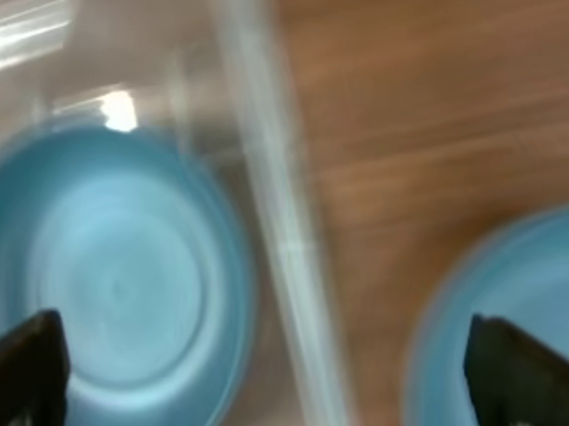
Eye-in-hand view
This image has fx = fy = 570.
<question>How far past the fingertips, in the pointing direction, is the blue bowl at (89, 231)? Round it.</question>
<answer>I'd say 25 centimetres.</answer>
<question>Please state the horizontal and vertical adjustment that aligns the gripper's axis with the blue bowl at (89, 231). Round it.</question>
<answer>Shift 13 centimetres left and 15 centimetres down.</answer>
